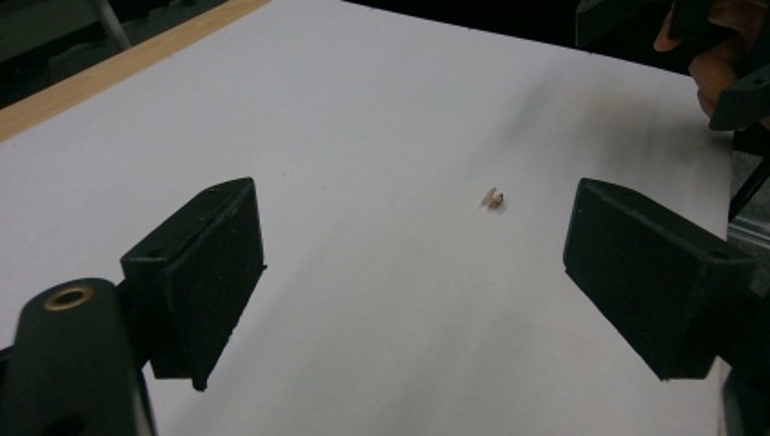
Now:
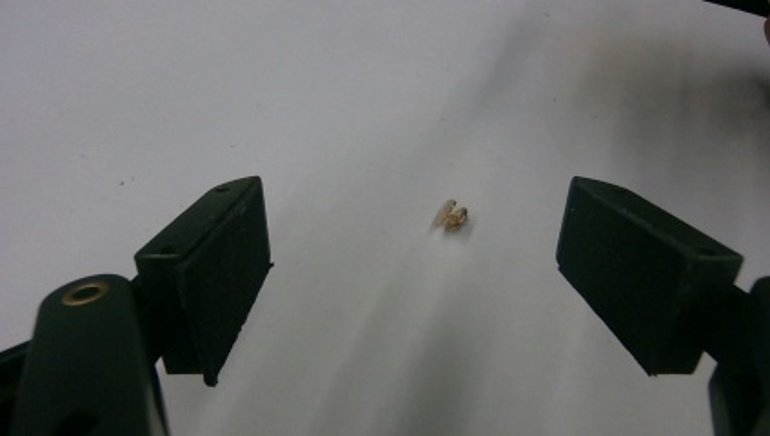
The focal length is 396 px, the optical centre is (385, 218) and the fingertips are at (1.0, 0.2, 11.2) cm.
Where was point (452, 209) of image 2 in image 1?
[493, 194]
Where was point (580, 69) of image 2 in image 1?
[580, 116]
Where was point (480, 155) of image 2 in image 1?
[510, 166]
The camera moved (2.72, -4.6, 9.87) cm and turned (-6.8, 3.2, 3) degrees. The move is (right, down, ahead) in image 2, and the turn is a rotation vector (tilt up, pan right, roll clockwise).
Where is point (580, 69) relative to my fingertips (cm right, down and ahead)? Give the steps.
In image 1: (580, 116)
Lens distortion: small, but the point shifts too little to triangulate reliably
Depth ≈ 22.6 cm
Right of the camera = (x - centre x) * depth / focal length = (580 - 385) * 22.6 / 396 = 11.1 cm
Down from the camera = (y - centre y) * depth / focal length = (69 - 218) * 22.6 / 396 = -8.5 cm
From the fingertips = (right, down, depth) - fingertips = (11.1, -8.5, 22.6) - (1.0, 0.2, 11.2) = (10.1, -8.7, 11.4) cm
Between the fingers? no
